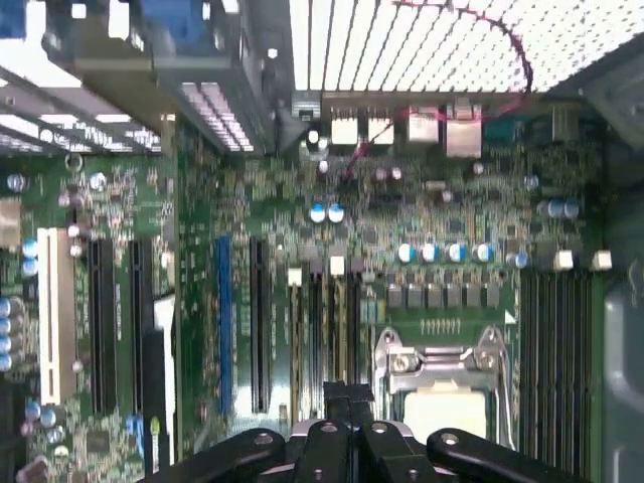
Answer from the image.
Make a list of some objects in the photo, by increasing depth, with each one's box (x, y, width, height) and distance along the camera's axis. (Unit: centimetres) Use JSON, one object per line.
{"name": "green motherboard", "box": [0, 121, 603, 362], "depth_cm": 18.5}
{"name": "white expansion slot", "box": [37, 228, 39, 177], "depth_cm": 19.3}
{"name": "blue and white capacitor", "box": [21, 259, 17, 19], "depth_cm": 19.7}
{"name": "blue and white capacitor", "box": [21, 238, 17, 21], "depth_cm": 19.8}
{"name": "blue and white capacitor", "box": [25, 400, 16, 23], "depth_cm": 19.9}
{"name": "black memory slot", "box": [128, 238, 26, 176], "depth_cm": 20.0}
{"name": "black memory slot", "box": [88, 239, 29, 175], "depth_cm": 20.1}
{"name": "blue and white capacitor", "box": [328, 203, 16, 20], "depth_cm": 20.1}
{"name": "black memory slot", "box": [346, 273, 15, 111], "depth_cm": 20.2}
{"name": "blue and white capacitor", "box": [309, 203, 17, 21], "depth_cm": 20.2}
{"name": "blue expansion slot", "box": [214, 235, 18, 181], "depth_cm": 20.3}
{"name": "black expansion slot", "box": [250, 236, 22, 177], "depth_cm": 20.6}
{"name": "blue and white capacitor", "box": [397, 244, 19, 20], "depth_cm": 20.6}
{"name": "blue and white capacitor", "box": [537, 199, 28, 19], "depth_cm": 20.6}
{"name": "blue and white capacitor", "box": [472, 244, 21, 19], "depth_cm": 20.6}
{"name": "blue and white capacitor", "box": [422, 243, 18, 20], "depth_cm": 20.7}
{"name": "blue and white capacitor", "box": [564, 199, 17, 20], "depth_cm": 20.7}
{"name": "blue and white capacitor", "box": [506, 252, 22, 18], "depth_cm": 20.7}
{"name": "blue and white capacitor", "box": [446, 243, 20, 20], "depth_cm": 20.7}

